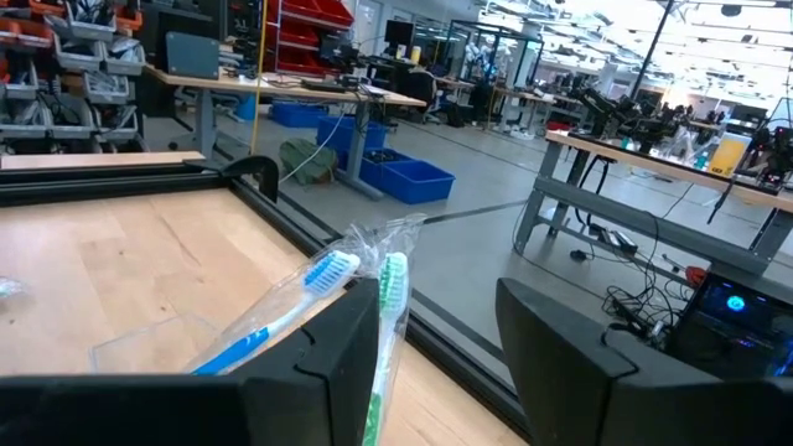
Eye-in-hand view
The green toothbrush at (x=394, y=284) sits 0.184 metres from the camera.
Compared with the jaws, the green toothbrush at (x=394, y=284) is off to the left.
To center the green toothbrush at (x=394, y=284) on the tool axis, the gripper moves 0.012 metres to the left and 0.035 metres down.
